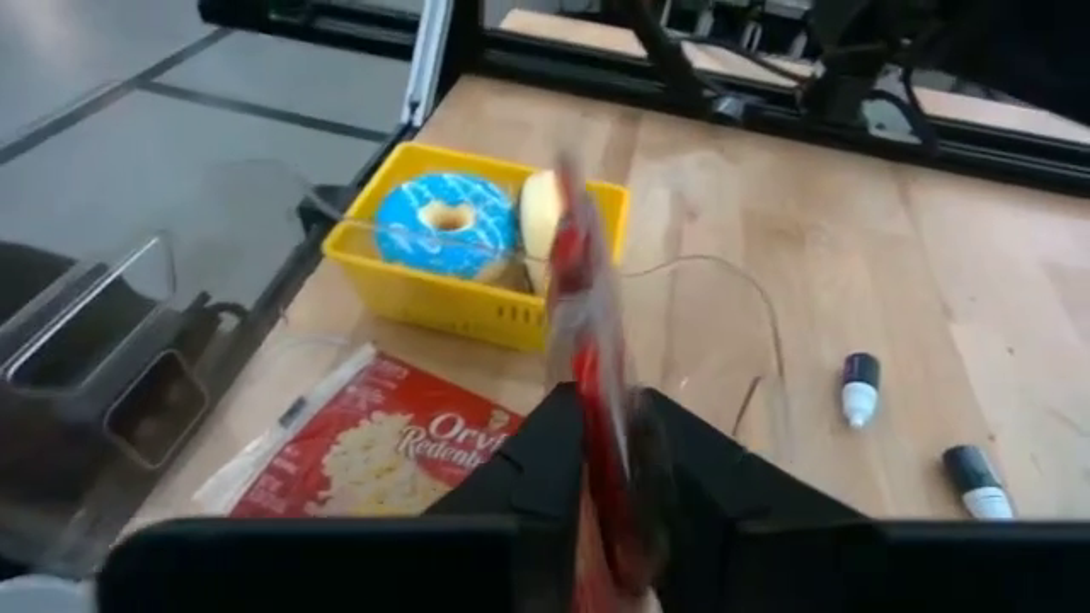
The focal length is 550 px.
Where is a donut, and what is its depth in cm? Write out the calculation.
Pixel: (445, 218)
Endpoints: (378, 209), (517, 235)
Size in pixels = √((517 - 378)² + (235 - 209)²) = 141 px
Actual size ≈ 7.8 cm
Depth = focal length × actual size / size in pixels = 550 × 7.8 / 141 = 30.4 cm
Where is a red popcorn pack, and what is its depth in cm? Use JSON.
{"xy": [384, 445], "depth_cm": 23.1}
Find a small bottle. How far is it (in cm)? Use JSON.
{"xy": [860, 363], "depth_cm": 32.0}
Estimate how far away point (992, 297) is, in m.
0.394
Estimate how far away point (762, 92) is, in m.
0.531
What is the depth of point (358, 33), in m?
0.543
